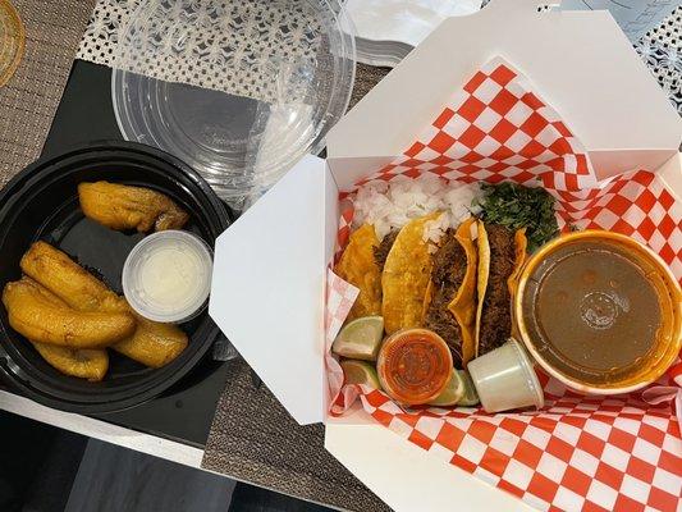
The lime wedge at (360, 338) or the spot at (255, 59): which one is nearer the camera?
lime wedge at (360, 338)
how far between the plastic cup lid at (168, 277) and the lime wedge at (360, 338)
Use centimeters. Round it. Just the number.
15
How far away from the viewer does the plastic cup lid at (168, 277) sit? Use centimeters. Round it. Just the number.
73
